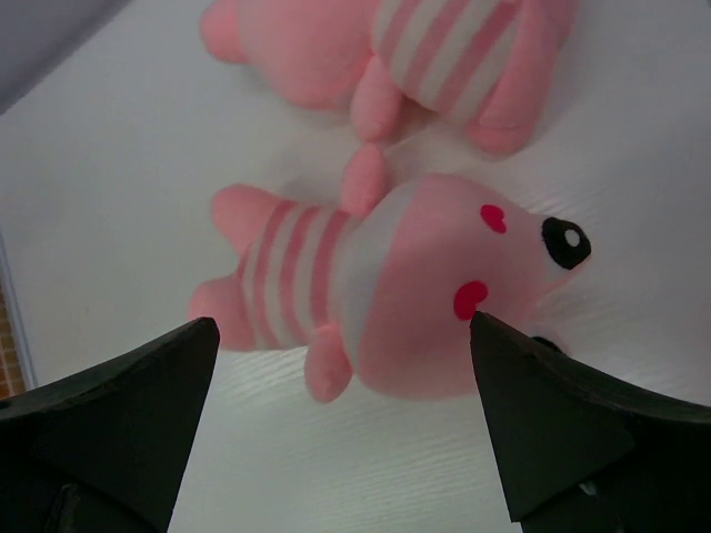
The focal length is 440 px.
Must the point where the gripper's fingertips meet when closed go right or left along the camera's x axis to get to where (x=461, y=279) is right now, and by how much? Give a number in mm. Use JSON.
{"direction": "right", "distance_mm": 48}

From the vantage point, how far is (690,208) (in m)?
0.23

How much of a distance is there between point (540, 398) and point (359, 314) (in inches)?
4.21

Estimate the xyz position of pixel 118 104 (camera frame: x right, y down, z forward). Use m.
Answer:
(-0.185, -0.128, 0.336)

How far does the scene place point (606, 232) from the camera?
0.781 feet

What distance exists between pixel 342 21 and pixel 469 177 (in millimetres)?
110

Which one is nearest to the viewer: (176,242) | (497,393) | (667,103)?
(497,393)

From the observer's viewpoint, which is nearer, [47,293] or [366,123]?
[366,123]

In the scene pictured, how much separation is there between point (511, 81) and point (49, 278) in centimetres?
37.4

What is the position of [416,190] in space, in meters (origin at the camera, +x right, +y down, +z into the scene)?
(0.026, -0.035, 0.196)

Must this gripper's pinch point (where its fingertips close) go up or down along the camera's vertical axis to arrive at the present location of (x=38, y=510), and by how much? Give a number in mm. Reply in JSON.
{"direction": "down", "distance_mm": 19}

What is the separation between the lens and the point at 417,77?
0.682ft

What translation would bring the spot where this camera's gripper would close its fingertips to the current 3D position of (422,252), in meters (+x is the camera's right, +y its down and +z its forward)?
(0.032, -0.026, 0.033)

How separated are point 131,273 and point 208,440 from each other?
13.8 centimetres

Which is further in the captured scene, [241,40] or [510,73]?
[241,40]

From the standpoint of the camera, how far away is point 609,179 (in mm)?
237

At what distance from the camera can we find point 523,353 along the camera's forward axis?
10.4 cm

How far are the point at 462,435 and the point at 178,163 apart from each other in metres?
0.27

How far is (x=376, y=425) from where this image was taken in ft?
0.91

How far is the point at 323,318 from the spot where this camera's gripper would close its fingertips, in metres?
0.07

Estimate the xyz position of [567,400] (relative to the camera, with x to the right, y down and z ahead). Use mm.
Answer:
(38, 24, 80)

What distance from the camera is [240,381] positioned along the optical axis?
12.06 inches

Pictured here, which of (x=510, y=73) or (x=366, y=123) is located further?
(x=366, y=123)

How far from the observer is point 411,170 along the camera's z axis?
0.27m

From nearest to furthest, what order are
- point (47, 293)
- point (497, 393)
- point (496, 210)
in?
1. point (497, 393)
2. point (496, 210)
3. point (47, 293)

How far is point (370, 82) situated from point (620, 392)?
18.9 cm

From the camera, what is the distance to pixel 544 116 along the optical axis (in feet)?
0.81
